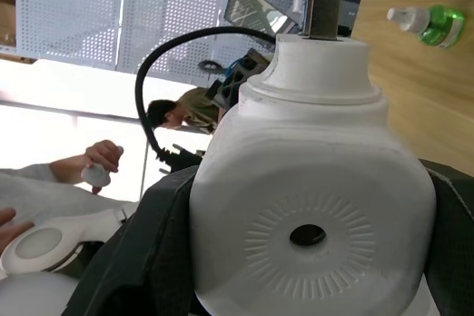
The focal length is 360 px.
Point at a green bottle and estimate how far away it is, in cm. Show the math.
Position in the image: (439, 24)
Edge pixels: (387, 13), (460, 31)
Size in the image = √((460 − 387)² + (31 − 13)²) = 75 px
Physical size ≈ 7.5 cm
Distance = focal length × physical size ÷ size in the image = 360 × 7.5 ÷ 75 = 36.0 cm
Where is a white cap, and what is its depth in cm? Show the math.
Position in the image: (412, 18)
Edge pixels: (387, 13), (428, 22)
Size in the image = √((428 − 387)² + (22 − 13)²) = 42 px
Physical size ≈ 4.3 cm
Distance = focal length × physical size ÷ size in the image = 360 × 4.3 ÷ 42 = 36.9 cm
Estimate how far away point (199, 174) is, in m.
0.078
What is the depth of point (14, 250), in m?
0.312
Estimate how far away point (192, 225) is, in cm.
7.9
